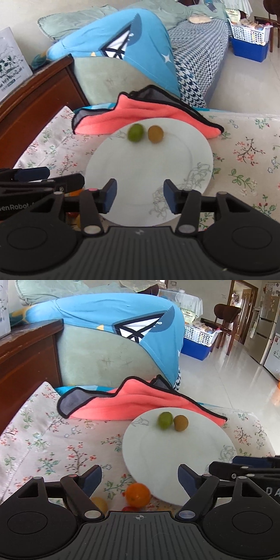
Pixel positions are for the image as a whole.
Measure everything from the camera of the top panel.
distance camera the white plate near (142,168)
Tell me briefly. In this image, the depth of the white plate near (142,168) is roughly 0.249 m.
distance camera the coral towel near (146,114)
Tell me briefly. In this image, the depth of the coral towel near (146,114) is roughly 0.319 m.
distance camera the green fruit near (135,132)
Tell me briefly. In this image, the depth of the green fruit near (135,132) is roughly 0.277 m.
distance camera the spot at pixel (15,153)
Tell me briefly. In this image, the depth of the spot at pixel (15,153) is roughly 0.330 m.
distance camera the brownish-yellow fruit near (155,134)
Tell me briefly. In this image, the depth of the brownish-yellow fruit near (155,134) is roughly 0.266 m.
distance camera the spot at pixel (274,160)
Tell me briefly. In this image, the depth of the spot at pixel (274,160) is roughly 0.183 m.
